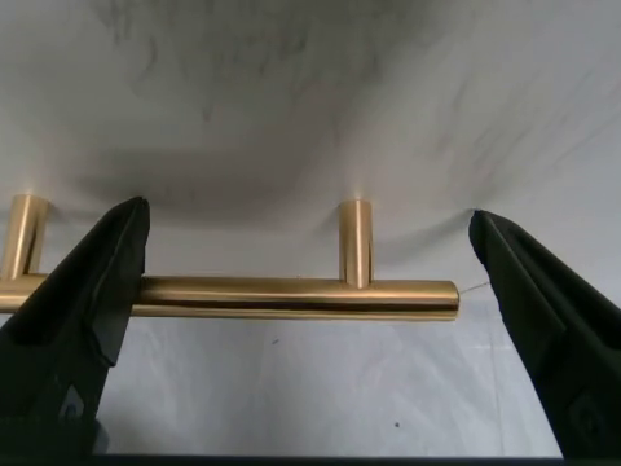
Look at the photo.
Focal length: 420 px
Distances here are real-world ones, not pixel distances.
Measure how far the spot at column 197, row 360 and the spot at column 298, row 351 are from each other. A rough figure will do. 5 inches
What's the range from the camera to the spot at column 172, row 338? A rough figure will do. 19 inches
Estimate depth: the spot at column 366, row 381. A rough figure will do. 20 inches
